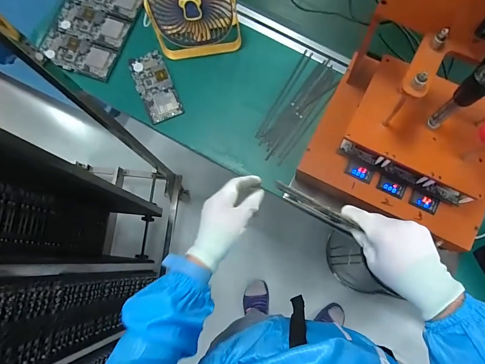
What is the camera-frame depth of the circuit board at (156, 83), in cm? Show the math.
Edges: (142, 56), (168, 120)
Real size parallel to the image plane ~ 14.4 cm
Size in the image = sqrt((168 - 142)**2 + (120 - 56)**2) = 69 px
Focal length ~ 310 px
Depth = focal length * real size / size in the image = 310 * 14.4 / 69 = 64.7 cm
